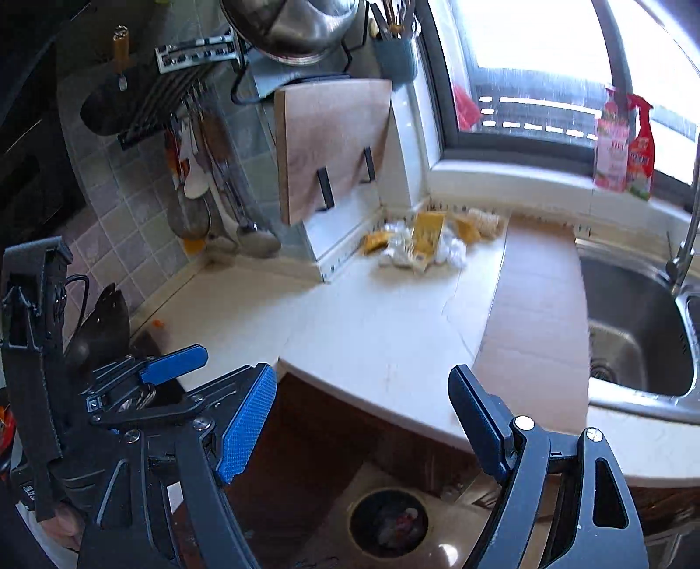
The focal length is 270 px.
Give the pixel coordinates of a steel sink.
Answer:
(635, 328)

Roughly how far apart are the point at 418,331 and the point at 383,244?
26.2cm

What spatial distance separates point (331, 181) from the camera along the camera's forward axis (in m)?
0.49

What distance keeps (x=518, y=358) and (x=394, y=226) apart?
17.21 inches

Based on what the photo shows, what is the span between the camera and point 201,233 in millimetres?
688

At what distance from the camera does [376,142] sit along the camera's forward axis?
1.806ft

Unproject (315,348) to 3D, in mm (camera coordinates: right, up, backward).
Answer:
(-64, -84, -461)

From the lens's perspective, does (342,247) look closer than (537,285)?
No

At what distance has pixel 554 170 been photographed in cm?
55.9

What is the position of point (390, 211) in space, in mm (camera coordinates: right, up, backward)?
(100, 234, -725)

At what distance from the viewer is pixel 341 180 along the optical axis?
0.52 metres

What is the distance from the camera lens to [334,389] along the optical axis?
399mm

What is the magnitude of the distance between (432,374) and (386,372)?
0.218ft

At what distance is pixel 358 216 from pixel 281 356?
1.233ft

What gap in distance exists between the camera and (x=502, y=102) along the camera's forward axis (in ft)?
1.86

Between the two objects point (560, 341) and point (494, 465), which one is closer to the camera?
point (494, 465)

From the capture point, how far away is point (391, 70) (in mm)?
479
